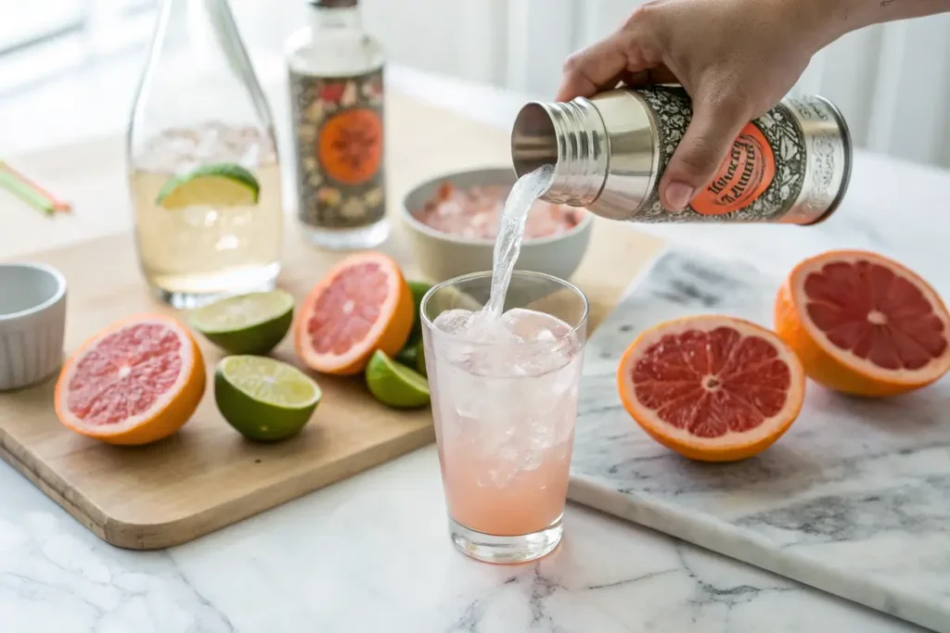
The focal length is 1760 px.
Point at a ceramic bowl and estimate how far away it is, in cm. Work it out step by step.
Position in the image: (480, 250)
Endpoints: (402, 221), (584, 250)
Apparent size = √((584 − 402)² + (250 − 221)²) = 184 px
Physical size ≈ 11.4 cm
Depth = focal length × physical size / apparent size = 1760 × 11.4 / 184 = 109.0 cm
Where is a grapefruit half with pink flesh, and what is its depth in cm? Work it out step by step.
Position in the image: (712, 386)
Endpoints: (617, 374), (802, 398)
Apparent size = √((802 − 617)² + (398 − 374)²) = 187 px
Physical size ≈ 9.9 cm
Depth = focal length × physical size / apparent size = 1760 × 9.9 / 187 = 93.2 cm
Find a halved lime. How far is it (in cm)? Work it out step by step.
Position in the image: (264, 397)
Endpoints: (214, 381), (313, 412)
Apparent size = √((313 − 214)² + (412 − 381)²) = 104 px
Physical size ≈ 5.5 cm
Depth = focal length × physical size / apparent size = 1760 × 5.5 / 104 = 93.1 cm
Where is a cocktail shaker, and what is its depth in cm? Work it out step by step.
Position in the image: (650, 134)
Endpoints: (511, 146), (850, 169)
Apparent size = √((850 − 511)² + (169 − 146)²) = 340 px
Physical size ≈ 17.5 cm
Depth = focal length × physical size / apparent size = 1760 × 17.5 / 340 = 90.6 cm
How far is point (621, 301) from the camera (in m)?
1.10
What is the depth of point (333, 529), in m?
0.89
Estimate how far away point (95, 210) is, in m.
1.27
